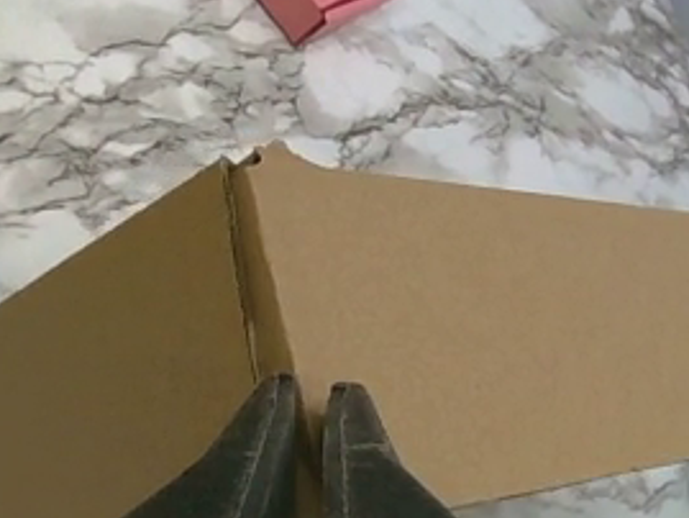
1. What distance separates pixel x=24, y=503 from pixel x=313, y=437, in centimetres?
13 centimetres
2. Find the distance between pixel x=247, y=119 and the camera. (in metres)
0.43 metres
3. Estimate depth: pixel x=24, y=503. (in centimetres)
22 centimetres
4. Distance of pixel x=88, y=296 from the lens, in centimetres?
20 centimetres
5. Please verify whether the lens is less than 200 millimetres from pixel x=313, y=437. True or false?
true
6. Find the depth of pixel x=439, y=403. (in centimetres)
17 centimetres
